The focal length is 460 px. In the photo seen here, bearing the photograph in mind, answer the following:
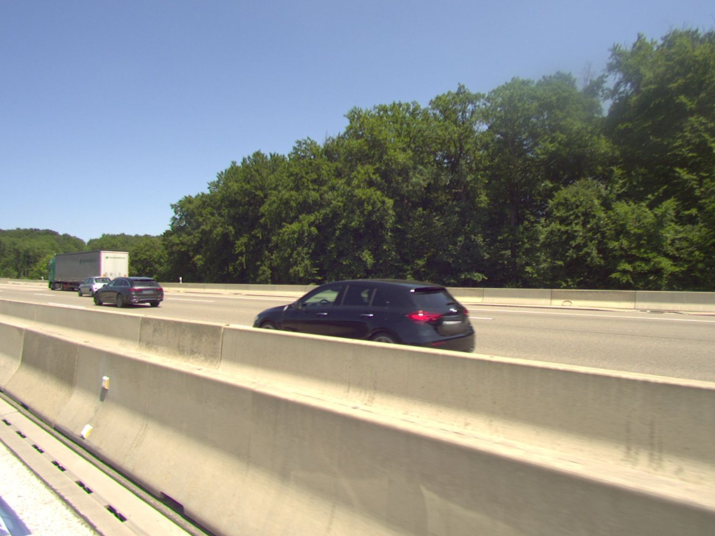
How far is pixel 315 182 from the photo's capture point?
6444cm

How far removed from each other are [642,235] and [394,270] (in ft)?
94.1

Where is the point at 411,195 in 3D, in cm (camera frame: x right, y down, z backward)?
(642, -828, -5482)

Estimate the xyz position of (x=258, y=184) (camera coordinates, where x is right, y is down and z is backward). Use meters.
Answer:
(-15.52, -12.79, -72.43)

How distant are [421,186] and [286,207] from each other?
1946cm

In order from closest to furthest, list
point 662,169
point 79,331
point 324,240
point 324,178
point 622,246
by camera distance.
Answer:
point 79,331, point 622,246, point 662,169, point 324,178, point 324,240

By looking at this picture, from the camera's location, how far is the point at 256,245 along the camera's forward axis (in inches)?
2947

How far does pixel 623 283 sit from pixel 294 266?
117 feet

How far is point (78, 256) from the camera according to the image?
4634 cm

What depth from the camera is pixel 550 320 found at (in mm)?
15618

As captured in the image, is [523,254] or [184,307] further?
[523,254]

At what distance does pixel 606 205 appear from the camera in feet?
130

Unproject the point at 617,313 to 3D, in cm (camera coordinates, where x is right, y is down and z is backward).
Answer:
(1049, 177, -1878)

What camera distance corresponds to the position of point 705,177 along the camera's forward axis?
36325 millimetres

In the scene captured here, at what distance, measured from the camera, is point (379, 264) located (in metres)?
64.8

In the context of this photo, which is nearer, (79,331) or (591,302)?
(79,331)

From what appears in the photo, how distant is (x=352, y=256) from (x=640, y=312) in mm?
36170

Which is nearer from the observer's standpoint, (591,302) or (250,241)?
(591,302)

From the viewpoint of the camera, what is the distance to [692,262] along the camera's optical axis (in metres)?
33.0

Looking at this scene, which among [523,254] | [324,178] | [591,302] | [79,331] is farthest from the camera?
[324,178]

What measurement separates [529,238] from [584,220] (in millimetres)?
13002

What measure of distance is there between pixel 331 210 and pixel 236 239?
29284 millimetres

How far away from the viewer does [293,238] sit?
184ft
